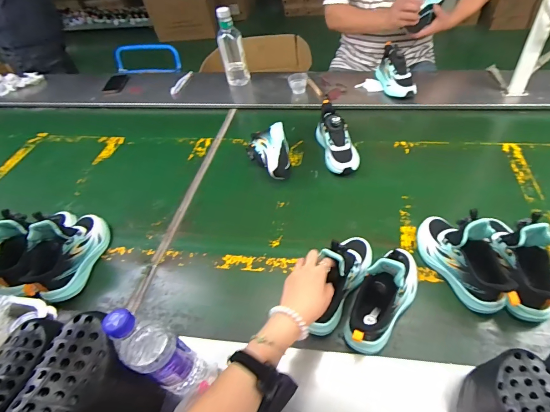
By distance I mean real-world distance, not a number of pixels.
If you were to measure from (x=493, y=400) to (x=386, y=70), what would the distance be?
3.111ft

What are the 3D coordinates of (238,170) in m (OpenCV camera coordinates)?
(-0.091, -0.092, 0.846)

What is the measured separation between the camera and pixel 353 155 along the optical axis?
83.0 cm

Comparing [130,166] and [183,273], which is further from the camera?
[130,166]

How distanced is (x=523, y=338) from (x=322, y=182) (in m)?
0.533

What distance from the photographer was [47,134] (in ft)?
3.585

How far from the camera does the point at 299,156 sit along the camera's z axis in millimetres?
913

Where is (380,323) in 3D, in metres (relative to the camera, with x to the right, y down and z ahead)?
(0.172, 0.190, 0.503)

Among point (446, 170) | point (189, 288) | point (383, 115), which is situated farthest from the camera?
point (383, 115)

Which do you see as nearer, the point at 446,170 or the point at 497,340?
the point at 497,340

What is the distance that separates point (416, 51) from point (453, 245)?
0.983 metres

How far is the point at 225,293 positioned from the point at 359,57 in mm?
1090

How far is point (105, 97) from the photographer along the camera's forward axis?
4.003 feet

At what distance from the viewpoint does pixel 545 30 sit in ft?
2.582

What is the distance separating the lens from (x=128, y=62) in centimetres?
186.1

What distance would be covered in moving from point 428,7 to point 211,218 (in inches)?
38.71

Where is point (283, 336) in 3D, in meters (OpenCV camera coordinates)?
(0.013, 0.177, 0.435)

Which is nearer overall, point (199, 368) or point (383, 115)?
point (199, 368)

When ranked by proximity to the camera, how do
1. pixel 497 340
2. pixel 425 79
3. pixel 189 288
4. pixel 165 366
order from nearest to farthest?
pixel 165 366 < pixel 497 340 < pixel 189 288 < pixel 425 79

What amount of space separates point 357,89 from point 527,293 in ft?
2.654

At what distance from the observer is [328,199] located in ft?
2.577

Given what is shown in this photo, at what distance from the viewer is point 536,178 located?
74.2 cm

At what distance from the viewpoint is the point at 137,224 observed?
0.808 m
